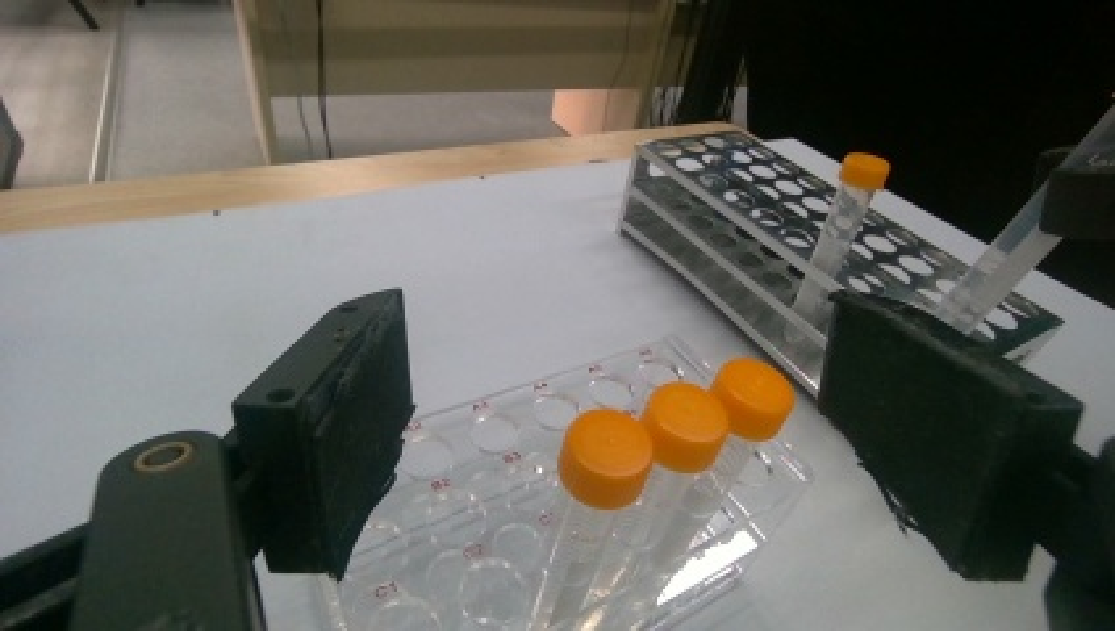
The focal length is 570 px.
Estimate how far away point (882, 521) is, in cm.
27.0
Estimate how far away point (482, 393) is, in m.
0.30
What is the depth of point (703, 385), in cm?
22.0
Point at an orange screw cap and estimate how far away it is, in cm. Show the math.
Position in the image: (753, 387)
Endpoints: (715, 378), (784, 417)
Apparent span = sqrt((784 - 715)^2 + (417 - 378)^2) = 79 px
Real span: about 1.9 cm
Distance = focal length * real span / apparent span = 570 * 1.9 / 79 = 13.7 cm
